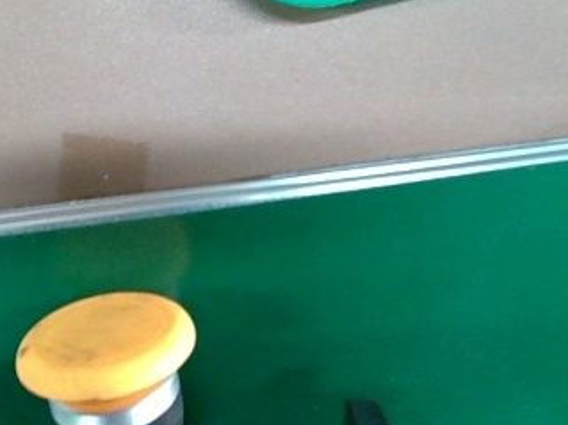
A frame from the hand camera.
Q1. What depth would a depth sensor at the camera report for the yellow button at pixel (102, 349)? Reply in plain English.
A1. The camera sees the yellow button at pixel (102, 349) at a depth of 14.3 centimetres.

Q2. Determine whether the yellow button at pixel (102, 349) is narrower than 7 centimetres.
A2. Yes.

